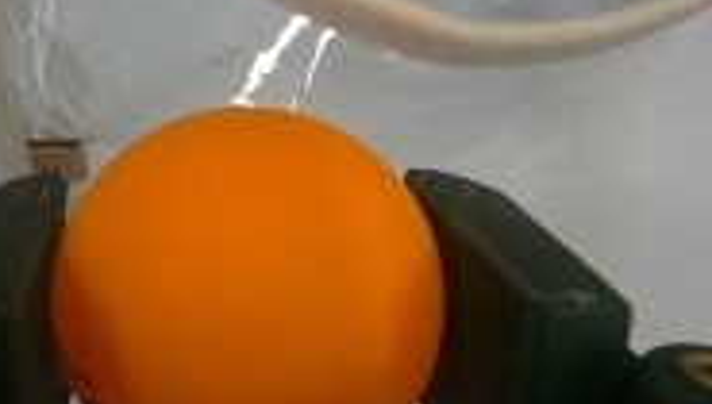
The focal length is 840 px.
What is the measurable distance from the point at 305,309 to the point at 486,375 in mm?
19

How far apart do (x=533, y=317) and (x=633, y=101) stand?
0.267m

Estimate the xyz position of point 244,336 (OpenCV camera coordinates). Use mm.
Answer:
(-11, 13, 82)

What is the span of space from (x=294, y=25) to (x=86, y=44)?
79 millimetres

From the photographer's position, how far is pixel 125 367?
0.082 meters

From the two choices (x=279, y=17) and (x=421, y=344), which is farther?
(x=279, y=17)

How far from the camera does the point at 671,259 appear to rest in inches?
12.57

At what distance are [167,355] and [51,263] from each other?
0.74 inches

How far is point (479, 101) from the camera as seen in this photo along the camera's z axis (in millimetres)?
324

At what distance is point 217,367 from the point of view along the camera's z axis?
3.20 inches

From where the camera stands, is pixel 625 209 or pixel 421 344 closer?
pixel 421 344

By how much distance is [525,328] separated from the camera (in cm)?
8.0

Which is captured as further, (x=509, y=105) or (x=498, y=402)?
(x=509, y=105)

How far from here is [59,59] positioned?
310 mm

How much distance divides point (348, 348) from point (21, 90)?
0.534 ft

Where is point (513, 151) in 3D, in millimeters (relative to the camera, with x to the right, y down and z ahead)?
(54, -17, 321)

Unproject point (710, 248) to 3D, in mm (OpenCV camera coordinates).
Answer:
(119, 17, 322)

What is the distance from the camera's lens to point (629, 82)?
1.086 ft

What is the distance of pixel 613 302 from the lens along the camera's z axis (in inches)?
3.16

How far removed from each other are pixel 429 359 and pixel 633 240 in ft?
0.795

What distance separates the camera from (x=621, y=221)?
1.050 ft
